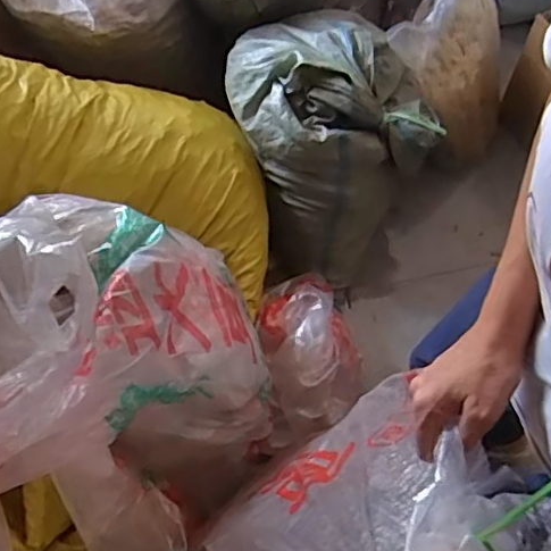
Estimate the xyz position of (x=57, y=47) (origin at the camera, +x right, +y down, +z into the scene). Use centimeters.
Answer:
(-44.4, -46.5, 131.7)

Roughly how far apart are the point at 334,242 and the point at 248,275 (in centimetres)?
21.6

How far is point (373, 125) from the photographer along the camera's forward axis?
120.2cm

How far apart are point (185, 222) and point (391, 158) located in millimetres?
428

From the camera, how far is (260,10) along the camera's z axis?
1.308 metres

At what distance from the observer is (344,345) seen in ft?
4.065

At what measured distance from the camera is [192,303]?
0.984m

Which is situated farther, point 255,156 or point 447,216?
point 447,216

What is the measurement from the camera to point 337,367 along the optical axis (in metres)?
1.193

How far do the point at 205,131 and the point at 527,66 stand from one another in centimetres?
76.3

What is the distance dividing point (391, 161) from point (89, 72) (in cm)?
64.6

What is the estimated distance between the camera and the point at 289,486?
2.597 ft

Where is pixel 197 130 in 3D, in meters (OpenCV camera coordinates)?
(-0.145, -0.270, 1.206)

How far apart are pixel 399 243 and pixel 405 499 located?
41.58 inches

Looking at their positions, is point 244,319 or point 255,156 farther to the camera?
point 255,156

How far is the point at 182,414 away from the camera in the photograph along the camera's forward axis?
991 millimetres

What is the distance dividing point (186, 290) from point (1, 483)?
371 mm

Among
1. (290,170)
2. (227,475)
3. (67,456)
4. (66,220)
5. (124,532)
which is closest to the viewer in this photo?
(67,456)

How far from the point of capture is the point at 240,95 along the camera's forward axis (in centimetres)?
120.7

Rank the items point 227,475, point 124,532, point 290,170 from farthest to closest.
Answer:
point 290,170 > point 227,475 > point 124,532

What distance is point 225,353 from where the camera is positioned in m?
0.960

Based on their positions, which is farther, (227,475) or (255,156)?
(255,156)

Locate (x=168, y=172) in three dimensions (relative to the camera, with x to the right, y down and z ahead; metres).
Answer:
(-0.189, -0.183, 1.152)
